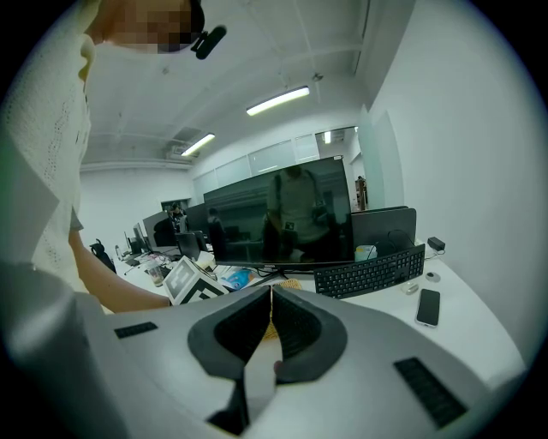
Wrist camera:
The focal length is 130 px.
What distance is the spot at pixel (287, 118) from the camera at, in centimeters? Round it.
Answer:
242 centimeters
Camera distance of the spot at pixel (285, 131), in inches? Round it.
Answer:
100 inches
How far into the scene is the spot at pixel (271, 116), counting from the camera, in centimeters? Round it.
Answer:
250 centimeters
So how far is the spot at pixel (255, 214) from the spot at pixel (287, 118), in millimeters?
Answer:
3022 millimeters
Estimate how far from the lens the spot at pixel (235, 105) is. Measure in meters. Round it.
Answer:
2.40 meters
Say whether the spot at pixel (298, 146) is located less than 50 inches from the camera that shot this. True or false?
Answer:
false
